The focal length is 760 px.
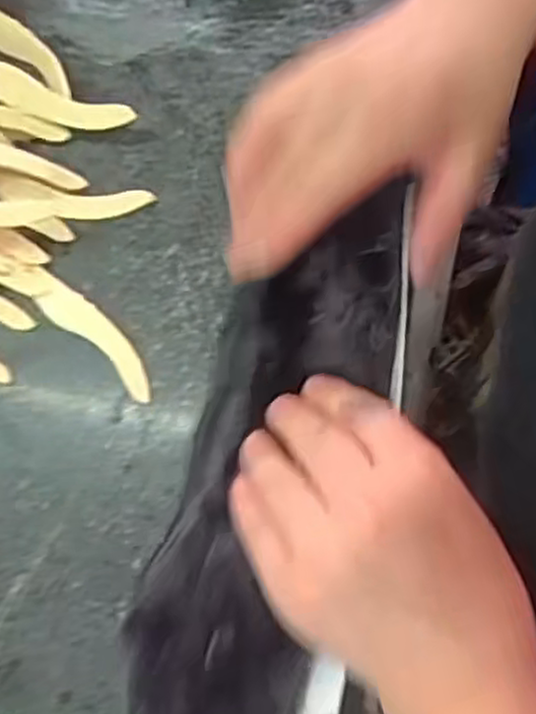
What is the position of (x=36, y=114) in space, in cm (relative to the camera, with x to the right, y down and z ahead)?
(-12.4, -13.0, 42.8)

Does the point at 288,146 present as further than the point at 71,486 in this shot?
No

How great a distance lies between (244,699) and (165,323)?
0.205 m

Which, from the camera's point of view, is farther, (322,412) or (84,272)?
(84,272)

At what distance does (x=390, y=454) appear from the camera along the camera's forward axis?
26.5 cm

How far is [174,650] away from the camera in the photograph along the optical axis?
0.294 m

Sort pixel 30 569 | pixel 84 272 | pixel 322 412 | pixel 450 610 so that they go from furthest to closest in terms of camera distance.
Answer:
pixel 84 272, pixel 30 569, pixel 322 412, pixel 450 610

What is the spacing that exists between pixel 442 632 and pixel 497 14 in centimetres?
24.2

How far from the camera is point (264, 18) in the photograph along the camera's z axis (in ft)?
1.493

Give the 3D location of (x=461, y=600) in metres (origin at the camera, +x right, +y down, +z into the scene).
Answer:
(0.065, 0.081, 0.244)

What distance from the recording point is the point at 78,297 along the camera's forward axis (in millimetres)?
413

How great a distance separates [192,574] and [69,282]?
0.611 ft

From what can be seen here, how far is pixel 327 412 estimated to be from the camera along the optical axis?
297mm

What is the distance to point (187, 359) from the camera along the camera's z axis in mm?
404

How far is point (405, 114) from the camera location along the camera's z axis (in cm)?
29.5

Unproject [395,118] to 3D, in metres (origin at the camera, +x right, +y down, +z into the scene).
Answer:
(0.050, -0.092, 0.295)

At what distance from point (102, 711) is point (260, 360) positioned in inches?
7.28

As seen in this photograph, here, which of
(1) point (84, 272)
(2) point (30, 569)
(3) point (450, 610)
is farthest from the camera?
(1) point (84, 272)

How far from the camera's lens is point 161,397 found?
39.9 centimetres

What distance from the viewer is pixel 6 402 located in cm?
40.0

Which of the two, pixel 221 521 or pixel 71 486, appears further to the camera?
pixel 71 486

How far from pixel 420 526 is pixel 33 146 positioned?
31.3 centimetres
